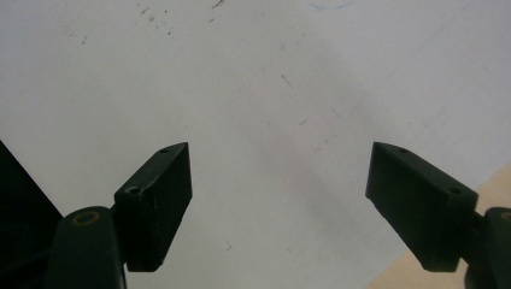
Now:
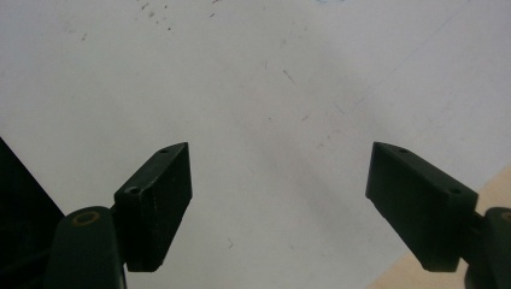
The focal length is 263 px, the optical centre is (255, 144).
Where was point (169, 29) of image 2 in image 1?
[169, 33]
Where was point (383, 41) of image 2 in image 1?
[380, 47]
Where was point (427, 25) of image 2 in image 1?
[422, 33]
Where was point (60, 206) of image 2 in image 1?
[59, 207]
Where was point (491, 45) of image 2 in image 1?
[483, 52]
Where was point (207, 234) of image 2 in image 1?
[206, 236]
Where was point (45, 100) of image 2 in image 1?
[44, 103]
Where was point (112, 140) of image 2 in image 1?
[112, 143]
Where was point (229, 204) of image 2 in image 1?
[227, 206]
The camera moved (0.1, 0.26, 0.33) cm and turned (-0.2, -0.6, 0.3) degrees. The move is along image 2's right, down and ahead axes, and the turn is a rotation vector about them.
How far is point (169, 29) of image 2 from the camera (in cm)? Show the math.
Same point in image 1: (169, 33)
Lens distortion: small
With the camera's turn undone = (169, 33) rotated by (0.2, 0.6, -0.3) degrees = (171, 33)
Parallax in y = 33 - 29 = 4 px, too small to triangulate
Depth by eye: about 24.0 cm
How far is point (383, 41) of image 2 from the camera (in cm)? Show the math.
Same point in image 1: (380, 47)
Lens distortion: small
With the camera's turn undone = (380, 47) rotated by (0.2, 0.6, -0.3) degrees = (383, 45)
Parallax in y = 45 - 41 = 4 px, too small to triangulate
Depth by eye: about 22.8 cm
